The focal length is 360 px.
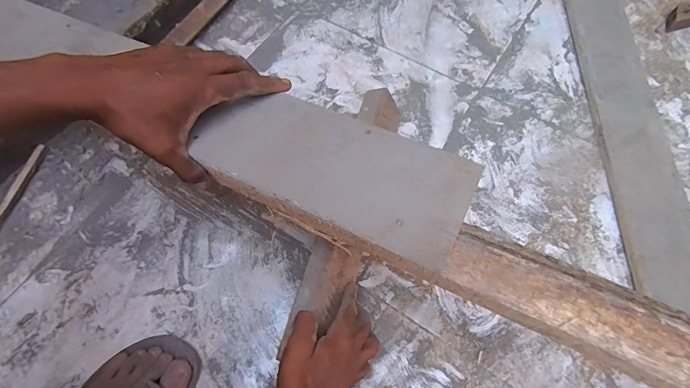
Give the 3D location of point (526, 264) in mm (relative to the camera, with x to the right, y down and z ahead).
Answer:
(139, 54, 276)

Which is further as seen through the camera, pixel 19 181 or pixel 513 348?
pixel 19 181

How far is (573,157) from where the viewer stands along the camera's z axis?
57.0cm

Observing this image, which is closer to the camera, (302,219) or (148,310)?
(302,219)

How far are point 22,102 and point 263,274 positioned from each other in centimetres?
33.3

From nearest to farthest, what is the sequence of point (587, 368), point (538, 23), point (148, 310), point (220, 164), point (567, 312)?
point (567, 312) → point (220, 164) → point (587, 368) → point (148, 310) → point (538, 23)

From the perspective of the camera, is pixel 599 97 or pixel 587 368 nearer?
pixel 587 368

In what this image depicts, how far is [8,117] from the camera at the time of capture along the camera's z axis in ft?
0.85

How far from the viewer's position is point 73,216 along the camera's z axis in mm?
560

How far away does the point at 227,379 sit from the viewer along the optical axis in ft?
1.51

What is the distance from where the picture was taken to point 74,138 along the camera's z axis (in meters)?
0.61

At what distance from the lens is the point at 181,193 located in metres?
0.57

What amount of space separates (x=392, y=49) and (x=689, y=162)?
1.680 ft

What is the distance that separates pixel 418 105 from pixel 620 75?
340 mm

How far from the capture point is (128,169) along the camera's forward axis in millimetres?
593

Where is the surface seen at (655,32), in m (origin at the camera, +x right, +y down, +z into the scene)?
(0.572, -0.298, 0.661)

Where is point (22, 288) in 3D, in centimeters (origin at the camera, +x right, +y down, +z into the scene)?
(-46.4, 13.5, 51.6)

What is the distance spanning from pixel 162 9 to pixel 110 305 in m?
0.52

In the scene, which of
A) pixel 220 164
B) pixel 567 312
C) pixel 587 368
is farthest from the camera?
pixel 587 368

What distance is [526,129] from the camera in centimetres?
59.3

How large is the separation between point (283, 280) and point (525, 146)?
436 millimetres

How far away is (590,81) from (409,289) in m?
0.48

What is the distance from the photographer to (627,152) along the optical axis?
21.87 inches
